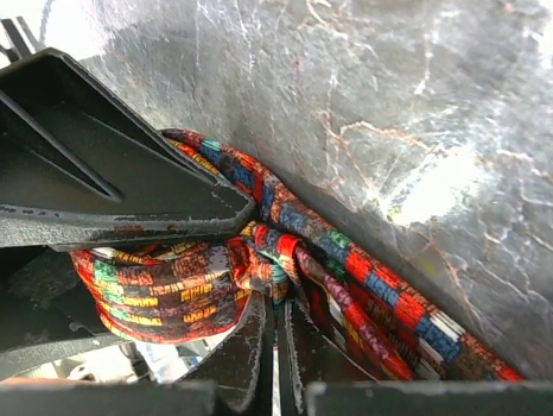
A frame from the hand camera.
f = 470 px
**Tell me the distance from the camera to the spot at pixel x=436, y=328.**
around 0.091 m

**Camera-to-spot at pixel x=324, y=90 range?**
around 0.100 m

**Can you tell how far the spot at pixel x=370, y=54 is from the camera?**
around 0.084 m

**What distance is the spot at pixel x=476, y=338 from the camera at?**
around 0.089 m

**Tell me if the spot at pixel x=170, y=161 is beyond 0.3 m from the camera. True or false?**
false

